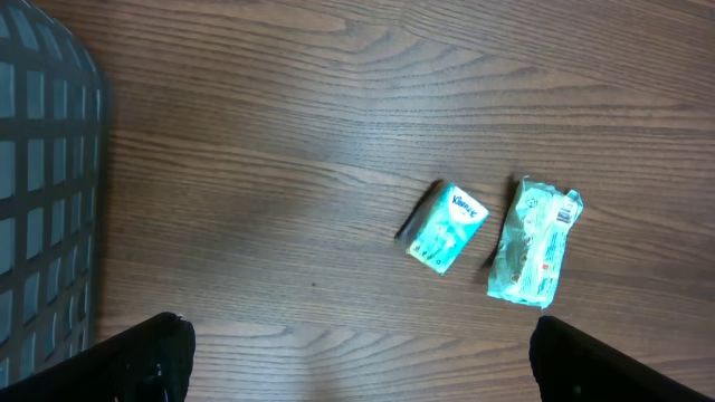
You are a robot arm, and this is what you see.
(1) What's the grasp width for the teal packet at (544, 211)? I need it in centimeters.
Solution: 6.1 cm
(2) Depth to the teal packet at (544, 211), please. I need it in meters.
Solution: 0.343 m
